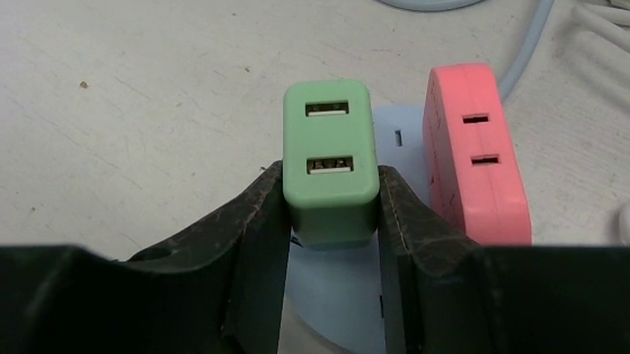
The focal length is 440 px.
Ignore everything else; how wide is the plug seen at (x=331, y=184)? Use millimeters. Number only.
25
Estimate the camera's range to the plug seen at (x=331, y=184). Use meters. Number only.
0.116
